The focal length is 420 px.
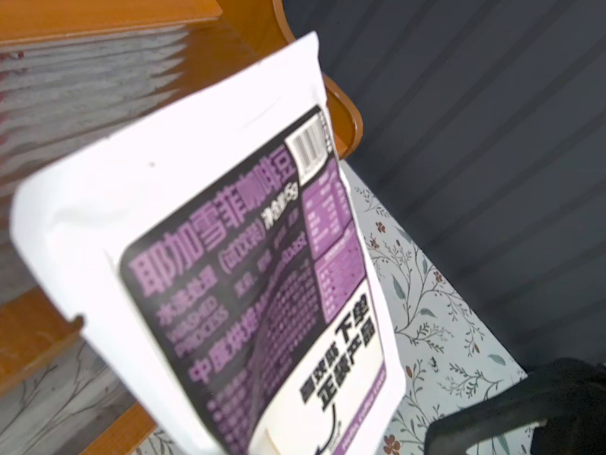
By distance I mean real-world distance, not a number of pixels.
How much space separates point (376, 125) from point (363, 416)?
0.54 m

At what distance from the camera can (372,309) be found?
0.460ft

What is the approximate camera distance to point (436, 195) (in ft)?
2.02

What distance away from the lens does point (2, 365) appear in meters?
0.10

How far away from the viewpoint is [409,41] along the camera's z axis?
1.884 ft

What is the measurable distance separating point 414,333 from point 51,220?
1.529 feet

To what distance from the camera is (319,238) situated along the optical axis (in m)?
0.12

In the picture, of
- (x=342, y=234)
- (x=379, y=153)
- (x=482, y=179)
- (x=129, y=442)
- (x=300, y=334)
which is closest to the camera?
(x=300, y=334)

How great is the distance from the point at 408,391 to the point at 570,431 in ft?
0.89

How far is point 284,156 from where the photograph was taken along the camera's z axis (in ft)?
0.34

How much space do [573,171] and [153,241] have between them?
56.8 centimetres

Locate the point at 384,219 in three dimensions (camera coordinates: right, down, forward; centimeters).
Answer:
(10.1, -0.9, 56.9)

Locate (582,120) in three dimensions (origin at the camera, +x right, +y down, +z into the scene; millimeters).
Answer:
(297, -108, 509)

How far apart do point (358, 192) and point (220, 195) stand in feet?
1.62

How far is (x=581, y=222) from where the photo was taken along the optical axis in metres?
0.54

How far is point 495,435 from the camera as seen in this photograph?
0.531 feet

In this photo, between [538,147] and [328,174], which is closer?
[328,174]

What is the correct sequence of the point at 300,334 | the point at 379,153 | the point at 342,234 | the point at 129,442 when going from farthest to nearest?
the point at 379,153 > the point at 129,442 > the point at 342,234 > the point at 300,334

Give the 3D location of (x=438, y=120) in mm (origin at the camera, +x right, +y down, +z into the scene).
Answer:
(172, -130, 586)

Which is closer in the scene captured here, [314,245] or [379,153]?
[314,245]

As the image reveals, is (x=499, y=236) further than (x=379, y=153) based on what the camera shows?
No

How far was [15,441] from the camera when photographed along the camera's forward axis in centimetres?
21.5
